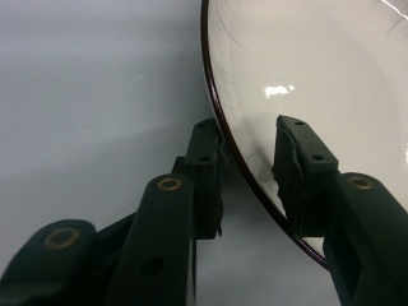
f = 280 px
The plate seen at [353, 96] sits 15.2 cm from the camera.
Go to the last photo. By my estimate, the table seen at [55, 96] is 9.9 cm from the camera.
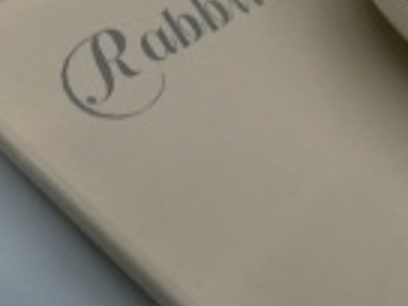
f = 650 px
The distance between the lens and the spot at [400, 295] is 15.4 cm.
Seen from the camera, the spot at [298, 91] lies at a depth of 19.5 cm.
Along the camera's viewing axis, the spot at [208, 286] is 14.6 cm out.
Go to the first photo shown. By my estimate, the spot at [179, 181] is 6.9 cm from the camera.
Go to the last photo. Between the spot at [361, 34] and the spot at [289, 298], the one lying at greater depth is the spot at [361, 34].
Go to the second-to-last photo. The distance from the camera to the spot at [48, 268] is 4.8 cm.
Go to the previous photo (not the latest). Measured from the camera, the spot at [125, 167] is 10.1 cm away.
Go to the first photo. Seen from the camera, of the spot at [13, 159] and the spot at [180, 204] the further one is the spot at [13, 159].
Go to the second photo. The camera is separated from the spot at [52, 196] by 14.5 cm.
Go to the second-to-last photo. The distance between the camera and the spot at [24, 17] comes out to 10.2 cm.
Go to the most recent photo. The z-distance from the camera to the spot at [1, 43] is 18.5 cm.
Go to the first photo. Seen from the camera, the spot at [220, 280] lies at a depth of 10.3 cm.
